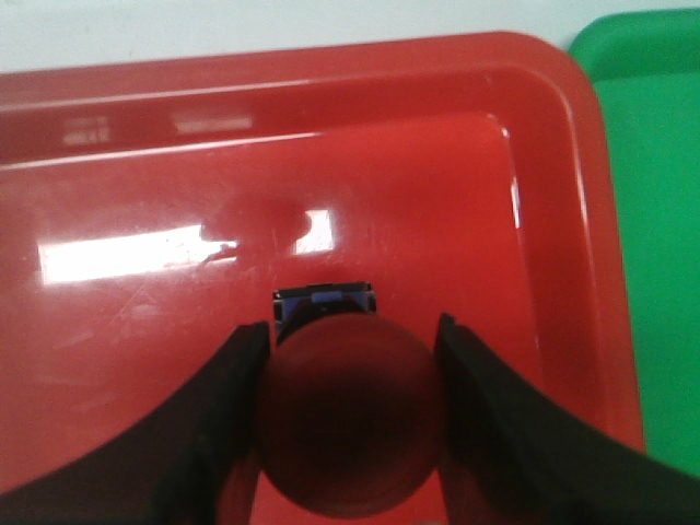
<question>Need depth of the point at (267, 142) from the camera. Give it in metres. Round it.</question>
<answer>Around 0.22 m.</answer>
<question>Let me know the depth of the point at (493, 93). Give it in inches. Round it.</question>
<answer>8 in, roughly.</answer>
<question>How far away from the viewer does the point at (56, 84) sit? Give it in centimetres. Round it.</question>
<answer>The camera is 18 cm from the point at (56, 84).</answer>
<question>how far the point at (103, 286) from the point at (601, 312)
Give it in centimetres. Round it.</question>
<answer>I'd say 19 cm.</answer>
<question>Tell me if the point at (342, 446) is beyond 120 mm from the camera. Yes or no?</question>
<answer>no</answer>
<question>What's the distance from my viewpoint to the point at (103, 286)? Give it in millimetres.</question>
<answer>Depth: 211 mm.</answer>
